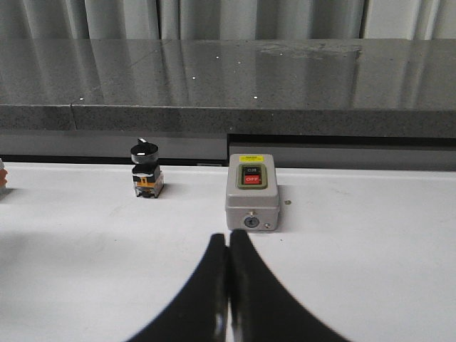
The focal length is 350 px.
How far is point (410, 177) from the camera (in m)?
0.504
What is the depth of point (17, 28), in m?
1.129
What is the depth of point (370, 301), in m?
0.314
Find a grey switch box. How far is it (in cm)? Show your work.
Position in the image: (252, 206)
Edge pixels: (226, 192), (278, 192)
Span in pixels = 278 - 226 = 52 px
True span ≈ 5.7 cm
Depth = focal length * true span / span in pixels = 350 * 5.7 / 52 = 38.4 cm
